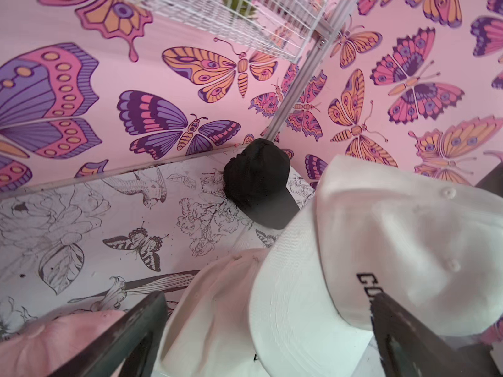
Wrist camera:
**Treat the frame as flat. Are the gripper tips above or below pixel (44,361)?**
above

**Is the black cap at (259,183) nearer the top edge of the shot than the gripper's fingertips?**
yes

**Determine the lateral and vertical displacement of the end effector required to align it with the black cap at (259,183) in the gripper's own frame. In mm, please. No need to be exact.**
left 25 millimeters, down 133 millimeters

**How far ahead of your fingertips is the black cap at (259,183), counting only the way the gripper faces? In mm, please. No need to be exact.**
approx. 382 millimeters

